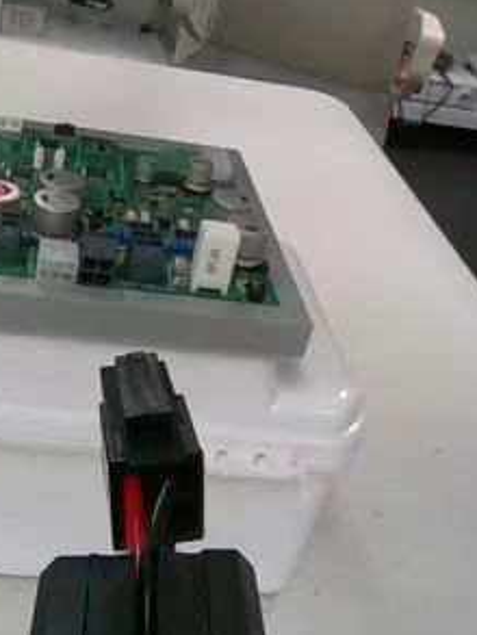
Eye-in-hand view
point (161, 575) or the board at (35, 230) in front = point (161, 575)
